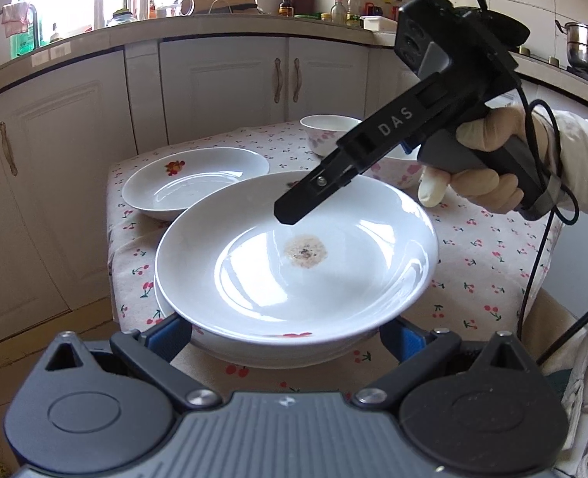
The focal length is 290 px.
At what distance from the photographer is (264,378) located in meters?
0.160

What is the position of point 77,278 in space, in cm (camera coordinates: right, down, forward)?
(-64.3, 11.6, 67.8)

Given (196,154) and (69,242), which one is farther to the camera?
(69,242)

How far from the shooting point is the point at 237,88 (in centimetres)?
72.3

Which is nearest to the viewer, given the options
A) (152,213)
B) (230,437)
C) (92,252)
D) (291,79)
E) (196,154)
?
(230,437)

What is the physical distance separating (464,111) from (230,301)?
19.5 cm

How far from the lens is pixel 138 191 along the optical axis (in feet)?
1.045

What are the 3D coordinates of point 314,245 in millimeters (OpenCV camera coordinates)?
(14, 5, 198)

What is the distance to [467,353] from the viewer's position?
8.0cm

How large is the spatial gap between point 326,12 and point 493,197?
131.3 cm

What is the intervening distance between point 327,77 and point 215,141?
22.14 inches

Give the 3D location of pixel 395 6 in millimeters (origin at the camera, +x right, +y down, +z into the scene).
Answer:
(517, -1172, 1032)

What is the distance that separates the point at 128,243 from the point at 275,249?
0.174 meters

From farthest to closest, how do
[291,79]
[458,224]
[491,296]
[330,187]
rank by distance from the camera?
[291,79] → [458,224] → [491,296] → [330,187]

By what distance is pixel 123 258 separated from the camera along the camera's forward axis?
248mm

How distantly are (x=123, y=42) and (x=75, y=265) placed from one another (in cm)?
61.2

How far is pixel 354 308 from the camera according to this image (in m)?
0.155

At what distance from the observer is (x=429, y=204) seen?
0.186m

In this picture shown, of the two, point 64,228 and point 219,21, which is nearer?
point 219,21

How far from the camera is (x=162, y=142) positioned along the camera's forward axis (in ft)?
2.210

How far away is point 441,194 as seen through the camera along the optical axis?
18.5cm

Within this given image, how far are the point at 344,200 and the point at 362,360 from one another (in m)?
0.114

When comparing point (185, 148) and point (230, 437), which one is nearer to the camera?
point (230, 437)
